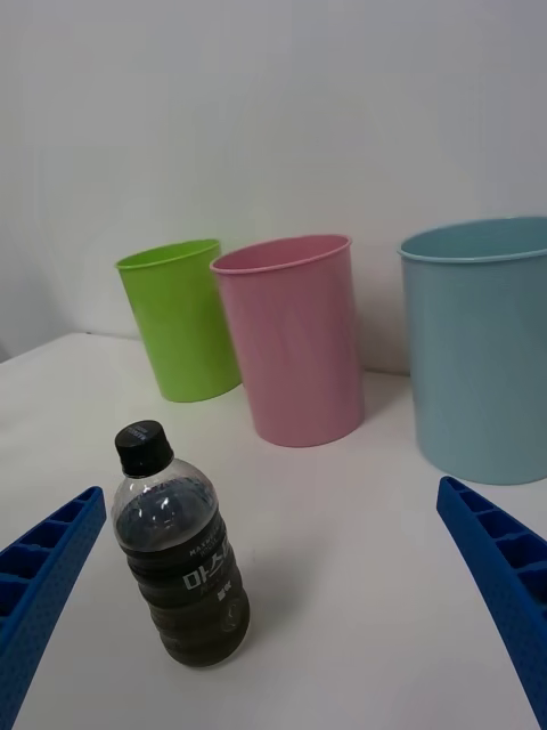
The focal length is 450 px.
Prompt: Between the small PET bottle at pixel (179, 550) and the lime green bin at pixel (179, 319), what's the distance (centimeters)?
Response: The estimated distance from the lime green bin at pixel (179, 319) to the small PET bottle at pixel (179, 550) is 41.4 cm.

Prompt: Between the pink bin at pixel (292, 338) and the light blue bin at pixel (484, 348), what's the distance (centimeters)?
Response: The estimated distance from the light blue bin at pixel (484, 348) to the pink bin at pixel (292, 338) is 18.7 cm.

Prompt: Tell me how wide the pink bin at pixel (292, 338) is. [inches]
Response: Side to side, the width of the pink bin at pixel (292, 338) is about 5.5 in.

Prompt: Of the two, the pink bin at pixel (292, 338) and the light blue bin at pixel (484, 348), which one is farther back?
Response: Of the pink bin at pixel (292, 338) and the light blue bin at pixel (484, 348), the one with the larger depth is the pink bin.

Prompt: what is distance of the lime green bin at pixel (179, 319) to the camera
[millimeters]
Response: The depth of the lime green bin at pixel (179, 319) is 637 mm.

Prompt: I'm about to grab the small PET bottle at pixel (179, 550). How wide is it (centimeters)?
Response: To fit around the small PET bottle at pixel (179, 550), the fingers should spread 6.5 cm.

